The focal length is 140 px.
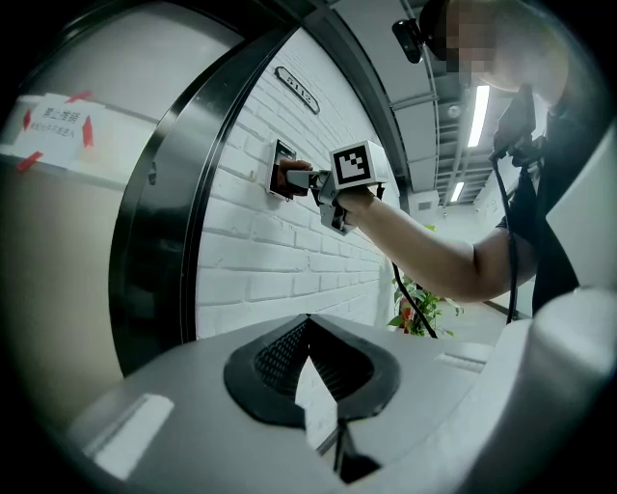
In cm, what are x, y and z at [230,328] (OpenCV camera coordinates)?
(-15.3, 16.0, 24.1)

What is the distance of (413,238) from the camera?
7.84 inches

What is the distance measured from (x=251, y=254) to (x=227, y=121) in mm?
282

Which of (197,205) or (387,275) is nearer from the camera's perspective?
(197,205)

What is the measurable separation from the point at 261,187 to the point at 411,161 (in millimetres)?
3552

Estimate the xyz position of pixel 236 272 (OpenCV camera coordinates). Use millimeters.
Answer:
(-141, 51, 262)

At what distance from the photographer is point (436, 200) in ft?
10.648

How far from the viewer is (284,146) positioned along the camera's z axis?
338mm

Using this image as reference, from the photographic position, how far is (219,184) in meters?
0.237

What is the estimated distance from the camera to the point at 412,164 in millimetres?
2551

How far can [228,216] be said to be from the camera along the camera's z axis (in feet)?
0.830

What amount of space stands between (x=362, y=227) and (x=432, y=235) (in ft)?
0.388

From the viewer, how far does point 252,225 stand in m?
0.294

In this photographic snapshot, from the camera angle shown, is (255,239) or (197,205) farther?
(255,239)

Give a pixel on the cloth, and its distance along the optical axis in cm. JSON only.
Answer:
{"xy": [293, 165], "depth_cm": 29.2}

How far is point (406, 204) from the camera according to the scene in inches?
142.38

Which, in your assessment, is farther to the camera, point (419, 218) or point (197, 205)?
point (419, 218)

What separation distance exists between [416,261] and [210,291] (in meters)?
0.348
